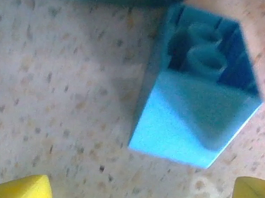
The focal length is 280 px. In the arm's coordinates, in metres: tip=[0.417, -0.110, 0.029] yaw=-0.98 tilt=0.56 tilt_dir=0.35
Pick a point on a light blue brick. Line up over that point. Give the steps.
Light blue brick: at (194, 101)
Going straight down, the gripper lands at: (135, 177)
Gap right in the picture ≈ 0.013 m
Gap up in the picture ≈ 0.031 m
Picture right, in the arm's axes = (cos(yaw), sin(yaw)) = (cos(-0.98), sin(-0.98)) = (0.557, -0.830)
Picture up, in the arm's axes = (-sin(yaw), cos(yaw)) = (0.830, 0.557)
Move = gap right × picture right + gap up × picture up = 0.013 × (0.557, -0.830) + 0.031 × (0.830, 0.557) = (0.033, 0.006) m
Target = tip + move = (0.417, -0.110) + (0.033, 0.006) = (0.450, -0.104) m
Length of the move = √(0.033² + 0.006²) = 0.034 m
Lined up to begin with (within 0.02 m)? 0.034 ≥ 0.02, so no
